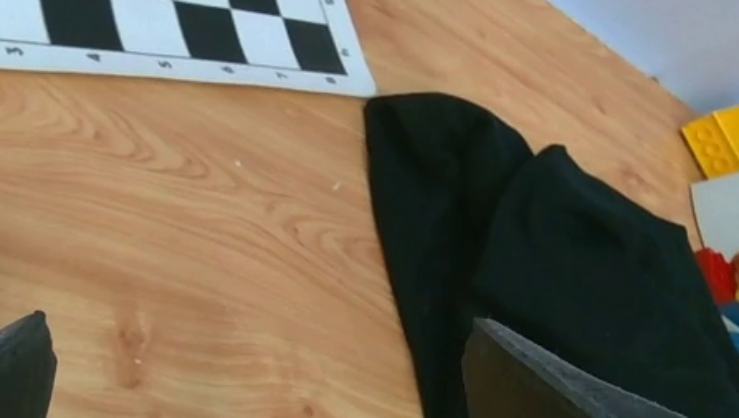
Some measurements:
**how far away is the spot at pixel (x=70, y=121) from the camera in this shot
Measure in m. Number only.**
0.303

**How far does the camera sit from the spot at pixel (x=138, y=192), in m? Number only.**
0.312

**Which is closer to where the photo was taken from, the spot at pixel (x=141, y=361) or the spot at pixel (x=331, y=164)?**
spot at pixel (x=141, y=361)

**Estimate how far the spot at pixel (x=243, y=154) lies from the spot at pixel (x=660, y=104) in the physical scene. Measure in m. Number only.**
0.525

**Give me the range from the camera to the spot at pixel (x=660, y=104). Measure in m. Number only.**
0.752

**Give me the range from the camera to the spot at pixel (x=243, y=154). Measure in m. Number only.**
0.363

**Estimate the distance from the camera to the spot at pixel (x=100, y=134). Measure in m. Number only.**
0.311

**From the spot at pixel (x=100, y=134), how far is the spot at pixel (x=141, y=361), in m? Number only.**
0.104

